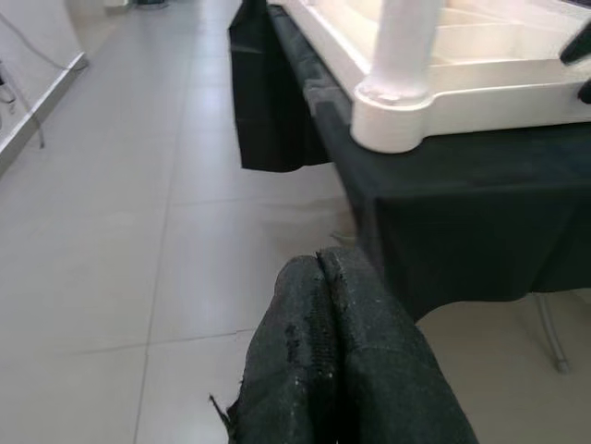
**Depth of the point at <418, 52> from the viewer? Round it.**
Close to 10 inches.

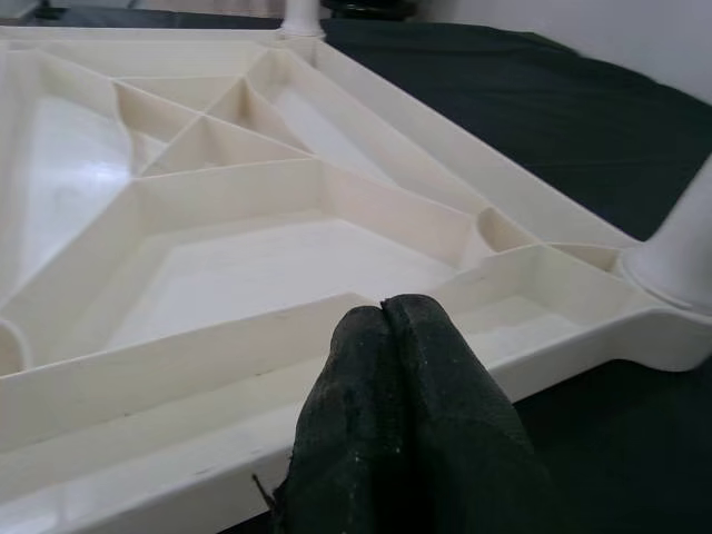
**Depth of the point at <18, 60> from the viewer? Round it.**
Close to 11 inches.

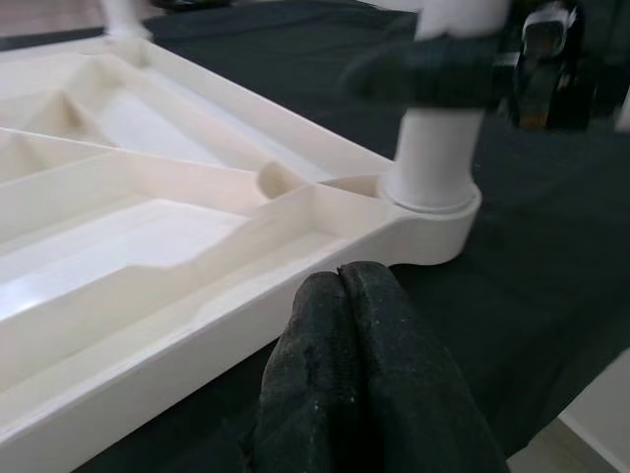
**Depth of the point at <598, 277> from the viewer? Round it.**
Close to 8 inches.

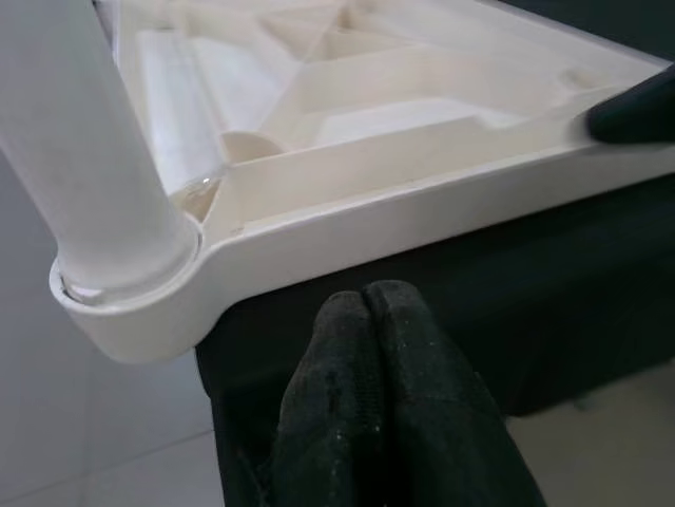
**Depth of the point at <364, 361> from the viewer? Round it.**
Close to 3 inches.

